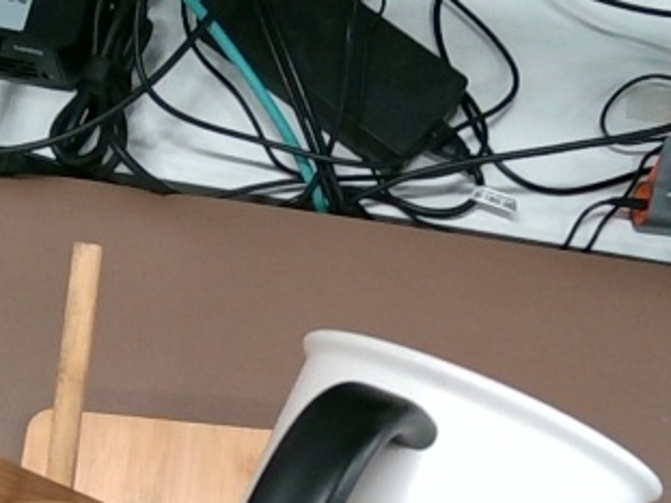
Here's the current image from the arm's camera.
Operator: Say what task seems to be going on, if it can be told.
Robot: The task isn't clear from this photo, though it may involve the white object with the black handle or the wooden pieces near it.
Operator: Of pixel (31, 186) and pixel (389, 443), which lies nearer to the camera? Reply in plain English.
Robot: Pixel (389, 443), it seems.
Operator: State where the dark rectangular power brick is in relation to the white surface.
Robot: The dark rectangular brick is resting on the white surface, among the cables.
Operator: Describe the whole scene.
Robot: A white object with a black curved handle is in the foreground at the bottom, near a light wooden board and an upright wooden stick on a brown surface. Behind them, a white surface holds black devices and a tangle of mostly black cables, with one teal cable among them.
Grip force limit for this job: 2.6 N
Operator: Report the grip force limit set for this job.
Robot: 2.6 N
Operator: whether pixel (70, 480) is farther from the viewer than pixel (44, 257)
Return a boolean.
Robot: False
